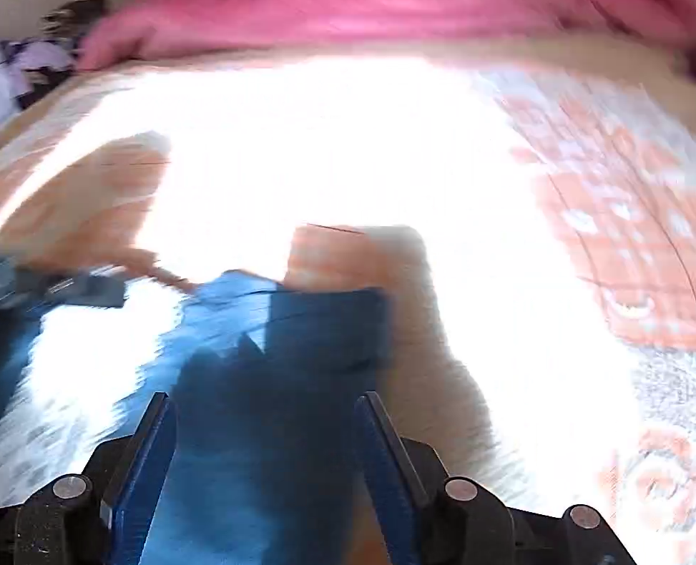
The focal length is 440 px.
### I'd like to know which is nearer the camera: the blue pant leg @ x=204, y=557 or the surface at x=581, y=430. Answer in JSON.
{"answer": "blue pant leg @ x=204, y=557"}

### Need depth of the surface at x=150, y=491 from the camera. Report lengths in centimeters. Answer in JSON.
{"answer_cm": 7.9}

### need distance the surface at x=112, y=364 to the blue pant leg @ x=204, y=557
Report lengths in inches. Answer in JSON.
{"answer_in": 4.4}

